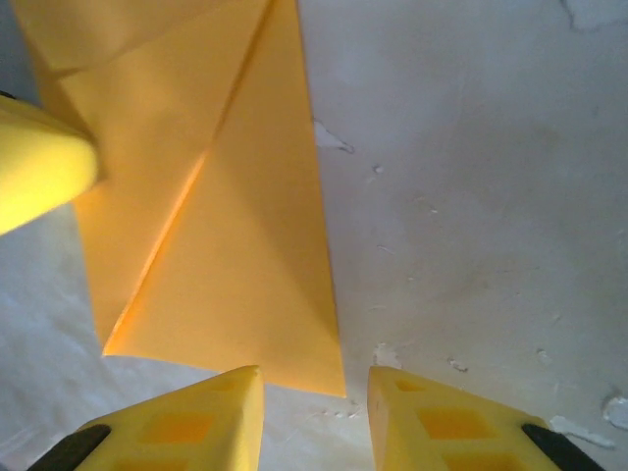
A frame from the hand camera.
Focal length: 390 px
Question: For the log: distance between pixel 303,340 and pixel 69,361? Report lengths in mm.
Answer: The direct distance between pixel 303,340 and pixel 69,361 works out to 125 mm.

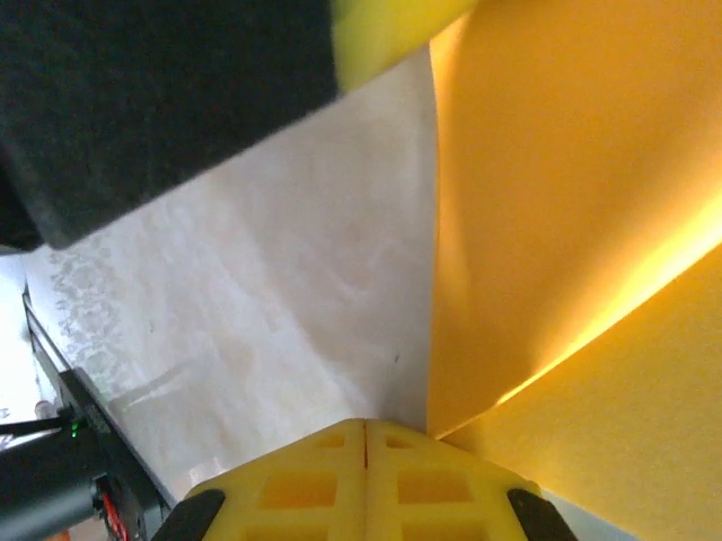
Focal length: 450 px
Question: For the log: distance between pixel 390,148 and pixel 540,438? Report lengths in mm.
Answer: The direct distance between pixel 390,148 and pixel 540,438 works out to 54 mm.

